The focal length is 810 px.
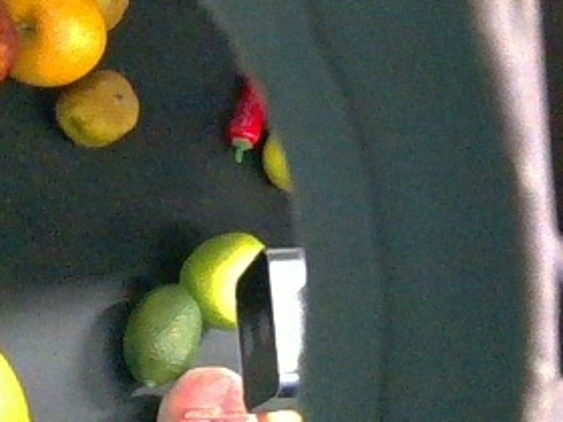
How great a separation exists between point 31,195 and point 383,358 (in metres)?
0.560

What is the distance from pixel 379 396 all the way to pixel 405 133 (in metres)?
0.020

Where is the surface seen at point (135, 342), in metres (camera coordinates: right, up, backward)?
(-0.104, -0.096, -0.597)

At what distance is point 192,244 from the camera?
0.699 meters

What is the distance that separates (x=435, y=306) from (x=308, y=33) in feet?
0.069

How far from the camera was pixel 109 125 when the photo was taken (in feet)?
2.044

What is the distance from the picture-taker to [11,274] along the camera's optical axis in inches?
21.87

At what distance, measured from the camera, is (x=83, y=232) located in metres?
0.613

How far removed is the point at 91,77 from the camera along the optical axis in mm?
624

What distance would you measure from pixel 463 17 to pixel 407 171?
11 mm

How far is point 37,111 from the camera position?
0.611 m

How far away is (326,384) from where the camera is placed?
6.1cm

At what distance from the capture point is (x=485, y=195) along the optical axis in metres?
0.053

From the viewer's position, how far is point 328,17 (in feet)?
0.176

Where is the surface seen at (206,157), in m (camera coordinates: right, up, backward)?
(-0.067, 0.049, -0.744)

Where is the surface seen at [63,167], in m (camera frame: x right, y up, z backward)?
(-0.162, 0.033, -0.617)
